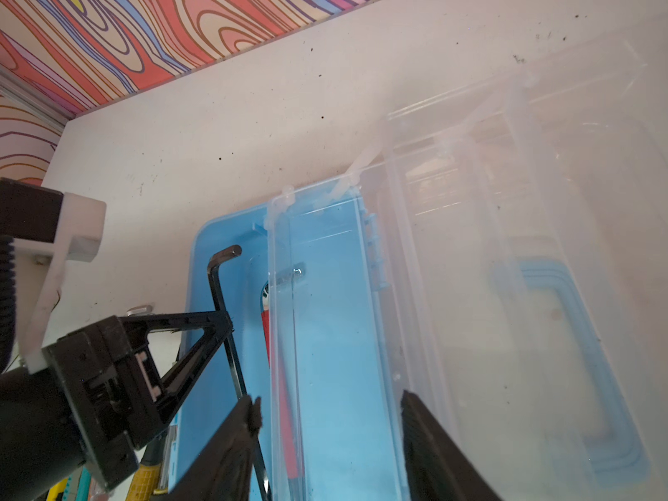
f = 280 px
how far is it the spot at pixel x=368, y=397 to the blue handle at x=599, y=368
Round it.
~0.15m

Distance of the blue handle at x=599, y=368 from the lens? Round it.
The blue handle at x=599, y=368 sits about 0.19m away.

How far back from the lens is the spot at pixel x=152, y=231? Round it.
Roughly 0.38m from the viewpoint.

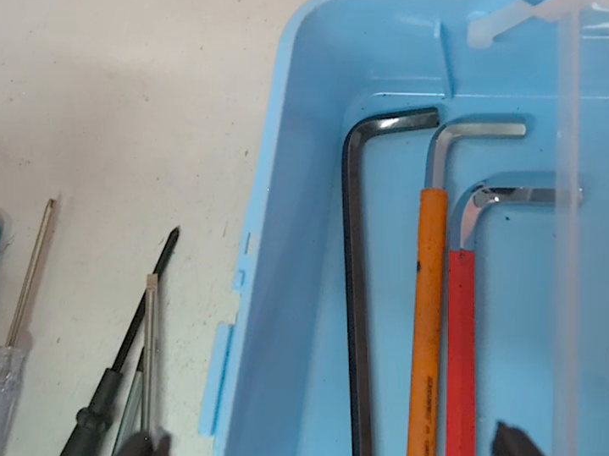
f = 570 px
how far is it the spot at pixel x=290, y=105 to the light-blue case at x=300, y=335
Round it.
~0.09m

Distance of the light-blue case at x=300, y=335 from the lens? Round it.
The light-blue case at x=300, y=335 sits about 0.23m away.

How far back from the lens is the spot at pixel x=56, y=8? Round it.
Roughly 0.35m from the viewpoint.

